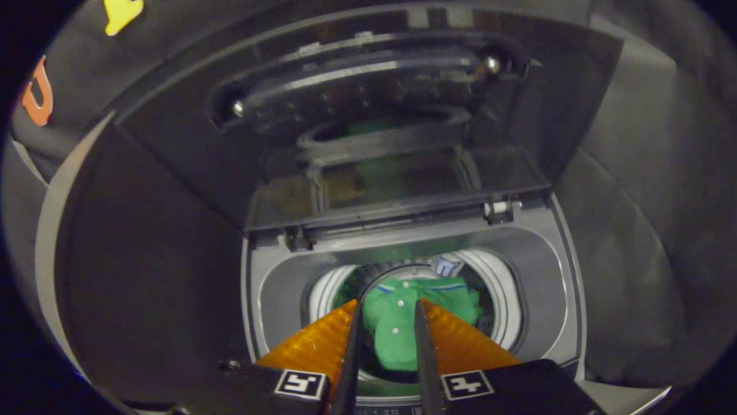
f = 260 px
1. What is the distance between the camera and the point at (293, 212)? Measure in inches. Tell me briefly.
The point at (293, 212) appears at a camera distance of 10.3 in.
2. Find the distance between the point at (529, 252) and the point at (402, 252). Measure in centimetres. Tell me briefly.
Measured in 3D, the distance from the point at (529, 252) to the point at (402, 252) is 14.4 cm.
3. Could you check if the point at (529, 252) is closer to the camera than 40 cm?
Yes.
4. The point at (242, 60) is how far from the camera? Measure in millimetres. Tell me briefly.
The camera sees the point at (242, 60) at a depth of 117 mm.
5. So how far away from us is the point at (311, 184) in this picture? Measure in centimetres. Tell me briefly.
The camera sees the point at (311, 184) at a depth of 22.4 cm.
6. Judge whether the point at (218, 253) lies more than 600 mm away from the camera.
No.
